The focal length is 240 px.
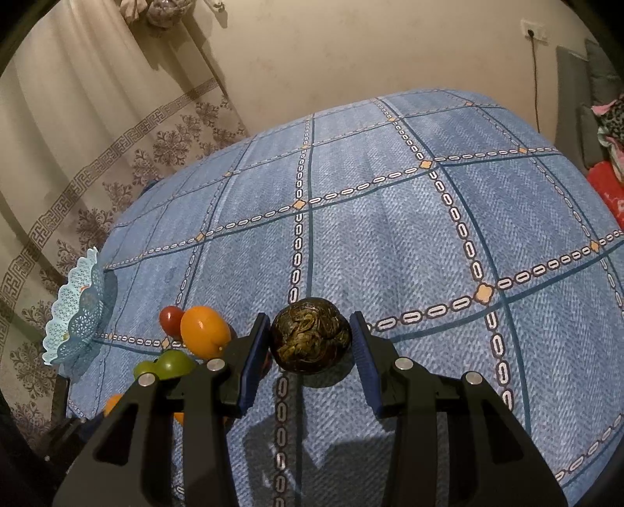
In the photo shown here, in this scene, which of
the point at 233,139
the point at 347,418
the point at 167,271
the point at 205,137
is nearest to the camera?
the point at 347,418

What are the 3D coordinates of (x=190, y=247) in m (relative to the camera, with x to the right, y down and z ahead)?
(-0.142, -0.011, 0.259)

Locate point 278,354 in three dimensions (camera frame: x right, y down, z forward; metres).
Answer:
(-0.015, 0.046, 0.107)

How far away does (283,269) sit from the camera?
188 millimetres

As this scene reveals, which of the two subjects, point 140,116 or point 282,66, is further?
point 282,66

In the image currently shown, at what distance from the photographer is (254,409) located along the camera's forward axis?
0.126 m

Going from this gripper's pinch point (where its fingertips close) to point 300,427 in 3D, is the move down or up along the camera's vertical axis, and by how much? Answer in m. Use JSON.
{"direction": "down", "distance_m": 0.061}

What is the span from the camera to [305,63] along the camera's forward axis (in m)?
0.749

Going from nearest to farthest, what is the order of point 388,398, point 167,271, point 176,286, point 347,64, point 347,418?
point 388,398 < point 347,418 < point 176,286 < point 167,271 < point 347,64

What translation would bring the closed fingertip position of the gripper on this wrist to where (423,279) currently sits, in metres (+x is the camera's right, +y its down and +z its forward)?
(0.070, -0.023, 0.009)

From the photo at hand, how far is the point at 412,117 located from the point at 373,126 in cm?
5.6

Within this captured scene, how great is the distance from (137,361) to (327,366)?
20.8 centimetres

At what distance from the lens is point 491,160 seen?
16.6 cm

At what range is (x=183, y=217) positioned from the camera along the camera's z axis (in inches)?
12.11

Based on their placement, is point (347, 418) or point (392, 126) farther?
point (392, 126)

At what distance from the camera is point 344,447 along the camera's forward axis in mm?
97

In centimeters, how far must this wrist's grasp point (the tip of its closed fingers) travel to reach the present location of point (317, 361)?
2.7

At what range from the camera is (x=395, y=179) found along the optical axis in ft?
0.649

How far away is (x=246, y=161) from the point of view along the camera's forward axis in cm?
35.2

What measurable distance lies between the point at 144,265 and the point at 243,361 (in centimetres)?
28.1

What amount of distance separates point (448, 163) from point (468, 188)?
38 millimetres

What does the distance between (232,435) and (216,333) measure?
0.071 metres

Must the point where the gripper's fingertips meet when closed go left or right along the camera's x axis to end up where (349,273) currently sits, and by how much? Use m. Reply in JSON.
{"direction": "right", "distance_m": 0.026}

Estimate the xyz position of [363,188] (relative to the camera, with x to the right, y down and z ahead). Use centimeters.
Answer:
(4.8, -6.4, 21.0)

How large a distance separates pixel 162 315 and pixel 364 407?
17.0 centimetres

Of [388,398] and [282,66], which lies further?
[282,66]

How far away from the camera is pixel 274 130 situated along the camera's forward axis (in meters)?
0.415
